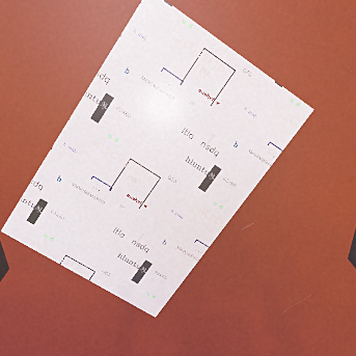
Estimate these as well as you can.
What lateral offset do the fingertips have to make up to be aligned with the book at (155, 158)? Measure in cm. left by 1.5 cm
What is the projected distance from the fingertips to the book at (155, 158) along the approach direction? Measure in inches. 5.7 in
